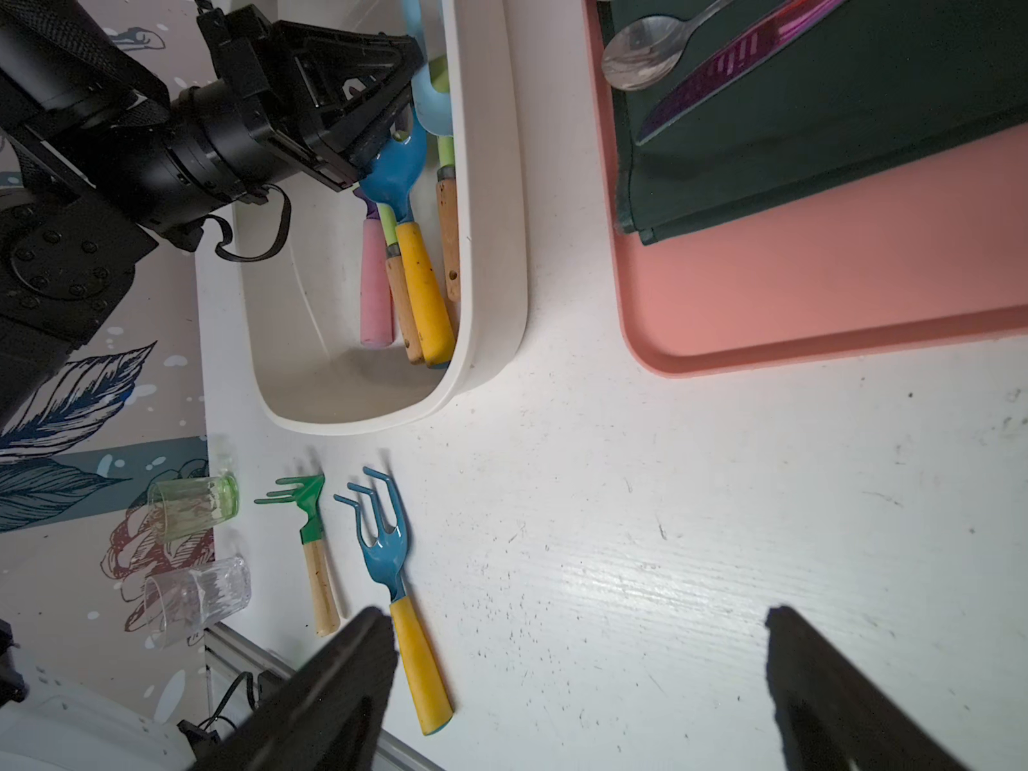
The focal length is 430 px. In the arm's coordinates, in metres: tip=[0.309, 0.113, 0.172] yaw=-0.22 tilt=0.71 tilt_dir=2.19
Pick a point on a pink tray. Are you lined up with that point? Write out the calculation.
Pink tray: pixel (1027, 231)
Where the gripper would land if lowered straight down: (740, 480)
Offset right in the image ≈ 0.106 m
Offset up in the image ≈ 0.106 m
Image right, in the arm's axes = (cos(yaw), sin(yaw)) = (cos(-0.22), sin(-0.22)) = (0.976, -0.218)
Image up, in the arm's axes = (-sin(yaw), cos(yaw)) = (0.218, 0.976)
Move = offset right × image right + offset up × image up = 0.106 × (0.976, -0.218) + 0.106 × (0.218, 0.976) = (0.127, 0.080) m
New position = tip + move = (0.309, 0.113) + (0.127, 0.080) = (0.436, 0.193) m
Distance to move = √(0.127² + 0.080²) = 0.150 m
Lined up (within 0.02 m)? 0.150 ≥ 0.02, so no
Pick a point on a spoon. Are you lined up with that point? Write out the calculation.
Spoon: pixel (642, 54)
Where the gripper would land if lowered straight down: (740, 480)
Offset right in the image ≈ -0.048 m
Offset up in the image ≈ 0.213 m
Image right, in the arm's axes = (cos(yaw), sin(yaw)) = (cos(-0.22), sin(-0.22)) = (0.976, -0.218)
Image up, in the arm's axes = (-sin(yaw), cos(yaw)) = (0.218, 0.976)
Move = offset right × image right + offset up × image up = -0.048 × (0.976, -0.218) + 0.213 × (0.218, 0.976) = (0.000, 0.218) m
New position = tip + move = (0.309, 0.113) + (0.000, 0.218) = (0.309, 0.331) m
Distance to move = √(0.000² + 0.218²) = 0.218 m
Lined up (within 0.02 m)? 0.218 ≥ 0.02, so no
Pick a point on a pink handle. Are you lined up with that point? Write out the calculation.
Pink handle: pixel (376, 290)
Where the gripper would land if lowered straight down: (740, 480)
Offset right in the image ≈ -0.296 m
Offset up in the image ≈ 0.119 m
Image right, in the arm's axes = (cos(yaw), sin(yaw)) = (cos(-0.22), sin(-0.22)) = (0.976, -0.218)
Image up, in the arm's axes = (-sin(yaw), cos(yaw)) = (0.218, 0.976)
Move = offset right × image right + offset up × image up = -0.296 × (0.976, -0.218) + 0.119 × (0.218, 0.976) = (-0.263, 0.181) m
New position = tip + move = (0.309, 0.113) + (-0.263, 0.181) = (0.046, 0.294) m
Distance to move = √((-0.263)² + 0.181²) = 0.319 m
Lined up (within 0.02 m)? 0.319 ≥ 0.02, so no
